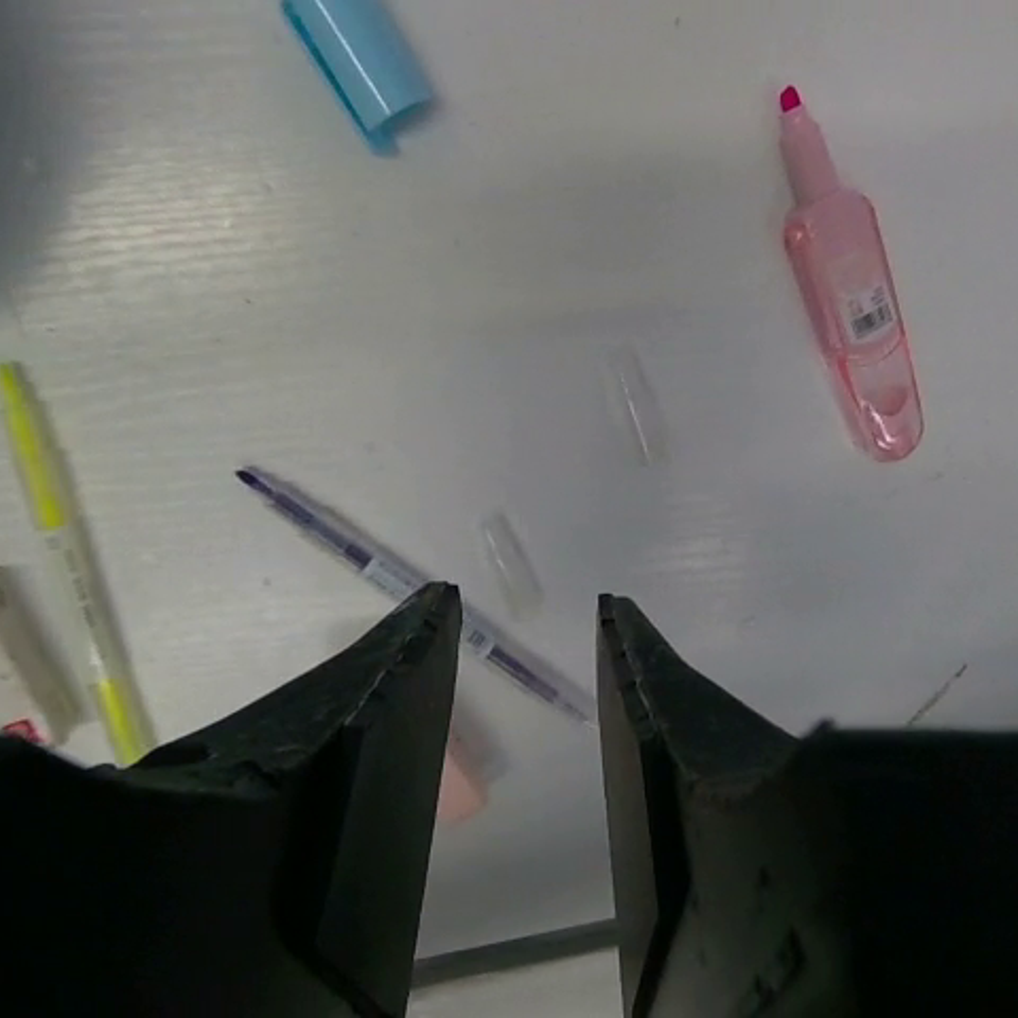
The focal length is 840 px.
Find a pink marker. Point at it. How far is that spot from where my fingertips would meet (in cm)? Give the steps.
Where the fingertips would meet: at (521, 609), depth ≈ 14.9 cm
Pink marker: at (836, 249), depth ≈ 24.2 cm
Ahead = object depth − fingertip depth = 24.2 − 14.9 = 9.3 cm
Right of the fingertips ≈ 8.8 cm
Down from the fingertips ≈ -9.5 cm
Straight-line distance = √(ahead² + right² + down²) = √(9.3² + 8.8² + (-9.5)²) = 15.9 cm
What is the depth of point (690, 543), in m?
0.275
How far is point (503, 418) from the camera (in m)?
0.250
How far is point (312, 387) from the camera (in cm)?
23.7
